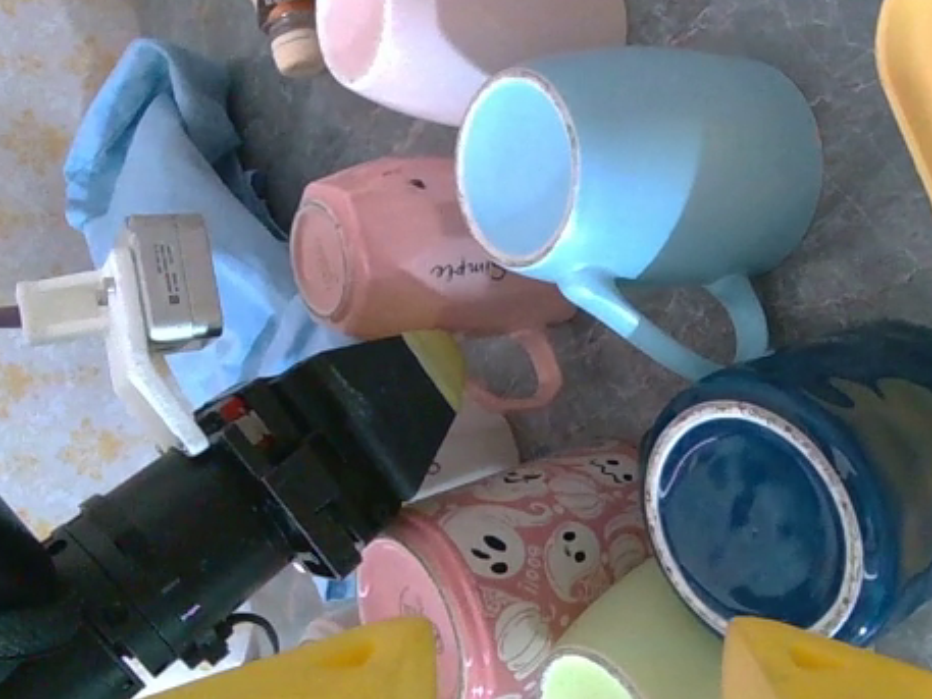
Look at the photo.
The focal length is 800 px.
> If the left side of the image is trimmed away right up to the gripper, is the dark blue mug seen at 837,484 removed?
No.
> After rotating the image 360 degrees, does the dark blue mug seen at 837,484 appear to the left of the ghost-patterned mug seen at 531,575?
No.
